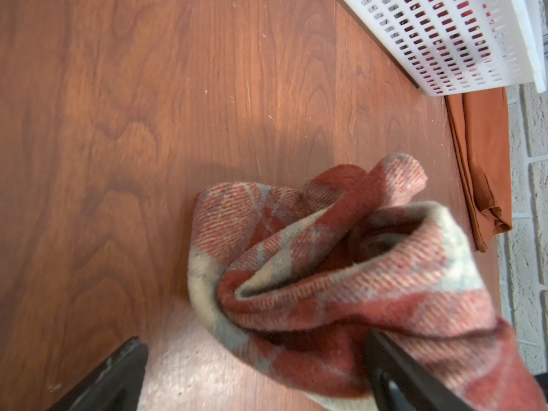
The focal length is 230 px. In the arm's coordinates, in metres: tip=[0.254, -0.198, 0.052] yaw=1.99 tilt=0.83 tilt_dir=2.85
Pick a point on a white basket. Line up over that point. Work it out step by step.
White basket: at (465, 46)
Where the gripper would land: (215, 315)
Error right in the picture ≈ 0.227 m
Error up in the picture ≈ 0.214 m
Picture right, in the arm's axes = (cos(yaw), sin(yaw)) = (cos(1.99), sin(1.99)) = (-0.407, 0.913)
Picture up, in the arm's axes = (-sin(yaw), cos(yaw)) = (-0.913, -0.407)
Move = error right × picture right + error up × picture up = 0.227 × (-0.407, 0.913) + 0.214 × (-0.913, -0.407) = (-0.288, 0.120) m
Target = tip + move = (0.254, -0.198) + (-0.288, 0.120) = (-0.034, -0.078) m
Distance to move = √((-0.288)² + 0.120²) = 0.312 m
Lined up before the move (within 0.02 m)? 0.312 ≥ 0.02, so no
